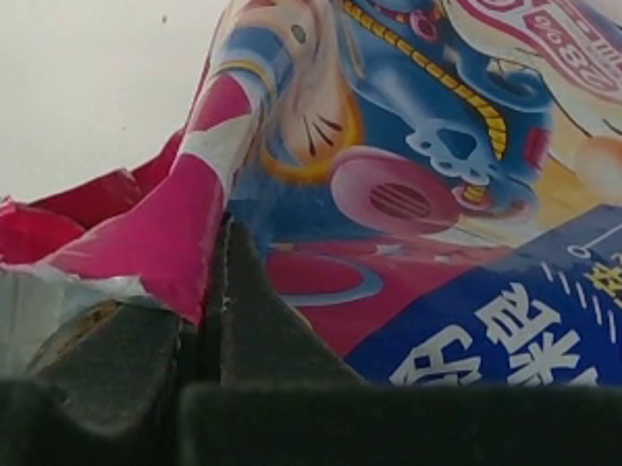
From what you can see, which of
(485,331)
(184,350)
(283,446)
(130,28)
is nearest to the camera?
(283,446)

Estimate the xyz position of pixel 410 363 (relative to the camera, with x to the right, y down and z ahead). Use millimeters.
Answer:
(20, 25, 169)

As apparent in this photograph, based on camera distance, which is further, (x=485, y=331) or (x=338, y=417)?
(x=485, y=331)

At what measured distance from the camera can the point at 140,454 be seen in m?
0.054

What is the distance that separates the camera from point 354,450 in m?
0.034

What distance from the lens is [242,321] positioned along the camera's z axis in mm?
98

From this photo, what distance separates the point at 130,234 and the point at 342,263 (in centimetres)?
6.5

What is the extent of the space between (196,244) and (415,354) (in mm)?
65

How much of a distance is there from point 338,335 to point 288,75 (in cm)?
6.3

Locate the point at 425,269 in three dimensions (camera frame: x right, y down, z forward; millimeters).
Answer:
(25, 8, 188)

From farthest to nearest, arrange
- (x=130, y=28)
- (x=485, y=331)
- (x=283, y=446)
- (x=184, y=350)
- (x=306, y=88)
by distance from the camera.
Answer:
(x=130, y=28) → (x=306, y=88) → (x=485, y=331) → (x=184, y=350) → (x=283, y=446)

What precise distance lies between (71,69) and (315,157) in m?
0.406

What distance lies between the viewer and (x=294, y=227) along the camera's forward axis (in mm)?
185

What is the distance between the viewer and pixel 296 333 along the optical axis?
0.095m

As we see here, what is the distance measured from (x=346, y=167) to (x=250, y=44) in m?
0.050

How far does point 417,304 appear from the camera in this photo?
17.7 cm

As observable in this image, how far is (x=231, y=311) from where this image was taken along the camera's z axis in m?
0.102

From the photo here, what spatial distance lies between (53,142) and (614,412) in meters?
0.564

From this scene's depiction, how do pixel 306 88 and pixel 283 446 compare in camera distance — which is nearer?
pixel 283 446

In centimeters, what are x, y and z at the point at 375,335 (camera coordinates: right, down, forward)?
(1.2, 2.0, 16.7)

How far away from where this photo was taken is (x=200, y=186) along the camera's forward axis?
134 mm

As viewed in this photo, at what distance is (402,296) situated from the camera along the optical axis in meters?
0.176
